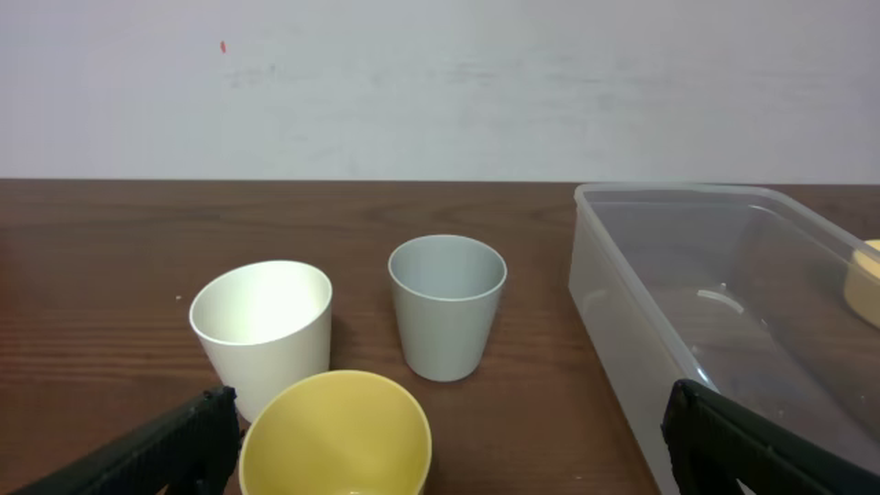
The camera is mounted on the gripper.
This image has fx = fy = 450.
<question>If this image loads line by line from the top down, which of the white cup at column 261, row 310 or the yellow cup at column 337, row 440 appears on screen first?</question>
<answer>The white cup.</answer>
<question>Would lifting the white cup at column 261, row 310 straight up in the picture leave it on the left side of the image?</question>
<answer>Yes.</answer>
